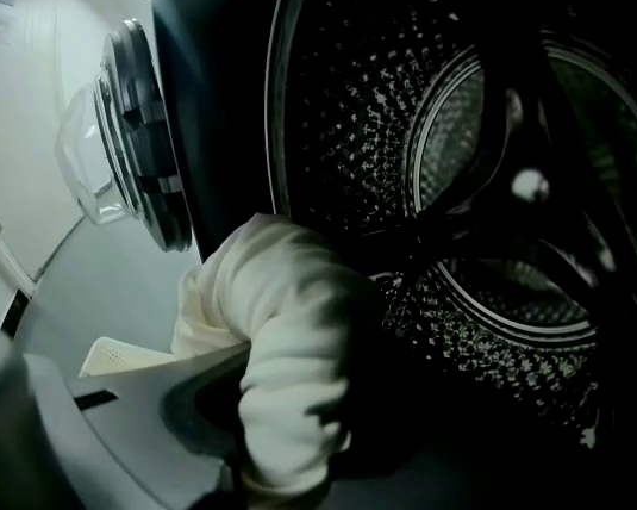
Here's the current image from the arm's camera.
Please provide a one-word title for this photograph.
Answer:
Laundry
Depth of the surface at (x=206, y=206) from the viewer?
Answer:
148mm
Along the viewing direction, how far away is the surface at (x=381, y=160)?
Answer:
322mm
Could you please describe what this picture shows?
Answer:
The picture shows a pale piece of fabric in front of the open, perforated metal drum of a washing machine or dryer, with a round door standing open on the left.
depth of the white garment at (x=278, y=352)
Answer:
69mm
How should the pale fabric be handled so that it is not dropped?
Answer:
Grip it firmly and move slowly.
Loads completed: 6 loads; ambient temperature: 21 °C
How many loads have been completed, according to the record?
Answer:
According to the record, 6 loads have been completed.
